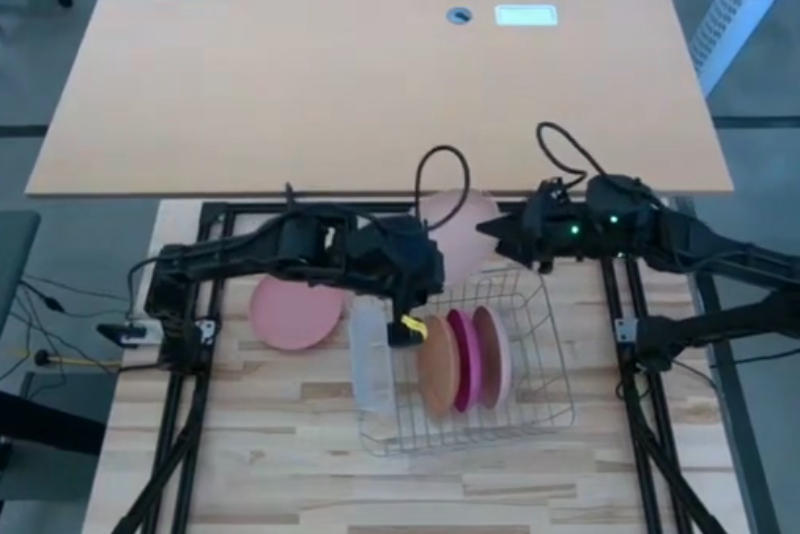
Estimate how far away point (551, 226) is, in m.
0.690
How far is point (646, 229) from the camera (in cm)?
62.9
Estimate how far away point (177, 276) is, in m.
0.621
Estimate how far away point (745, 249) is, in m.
0.648
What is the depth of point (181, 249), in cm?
62.0
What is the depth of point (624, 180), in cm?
60.7
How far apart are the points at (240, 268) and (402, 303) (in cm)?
21.1
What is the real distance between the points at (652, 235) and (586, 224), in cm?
8.4
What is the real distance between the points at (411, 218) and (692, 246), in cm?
36.0
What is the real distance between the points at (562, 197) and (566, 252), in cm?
7.6
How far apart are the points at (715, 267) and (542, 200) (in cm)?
24.6
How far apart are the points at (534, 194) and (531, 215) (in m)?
0.029
